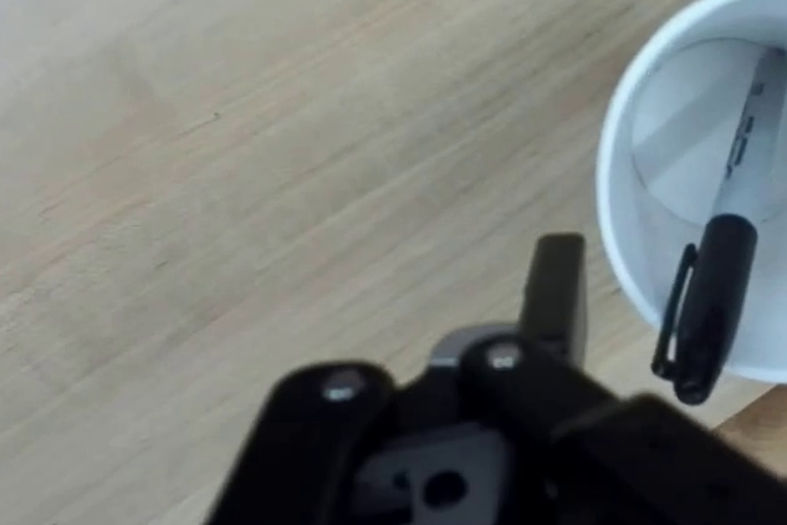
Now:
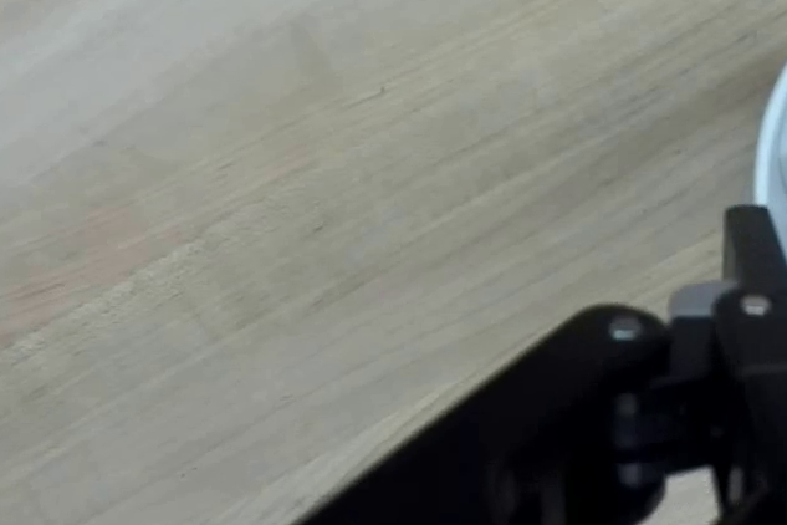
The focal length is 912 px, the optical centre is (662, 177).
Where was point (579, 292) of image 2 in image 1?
[446, 303]
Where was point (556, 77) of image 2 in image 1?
[402, 88]
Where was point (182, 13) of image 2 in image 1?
out of view
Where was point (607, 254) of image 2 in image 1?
[472, 261]
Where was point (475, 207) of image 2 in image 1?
[330, 226]
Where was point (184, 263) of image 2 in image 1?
[15, 314]
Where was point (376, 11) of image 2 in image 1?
[199, 32]
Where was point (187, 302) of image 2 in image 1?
[24, 355]
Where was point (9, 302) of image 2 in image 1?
out of view
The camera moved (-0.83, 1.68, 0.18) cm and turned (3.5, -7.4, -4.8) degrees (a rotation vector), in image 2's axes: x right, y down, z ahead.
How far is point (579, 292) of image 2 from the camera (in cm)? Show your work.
Same point in image 1: (446, 303)
Lens distortion: small
With the camera's turn undone = (446, 303) rotated by (-3.5, 7.4, 4.8) degrees = (554, 343)
Disparity in y = 343 − 292 = 51 px
Pixels from centre = 343 − 177 = 166 px
Depth = (focal length × move down − pixels from centre × move ahead) ÷ disparity = (912 × 1.68 − 166 × 0.18) ÷ 51 = (1532.16 − 29.88) ÷ 51 = 1502.28 ÷ 51 = 29.5 cm
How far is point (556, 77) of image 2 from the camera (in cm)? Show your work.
Same point in image 1: (402, 88)
Lens distortion: small
With the camera's turn undone = (402, 88) rotated by (-3.5, 7.4, 4.8) degrees = (532, 130)
Disparity in y = 130 − 77 = 53 px
Pixels from centre = 130 − 177 = -47 px
Depth = (focal length × move down − pixels from centre × move ahead) ÷ disparity = (912 × 1.68 − (-47) × 0.18) ÷ 53 = (1532.16 − (-8.46)) ÷ 53 = 1540.62 ÷ 53 = 29.1 cm
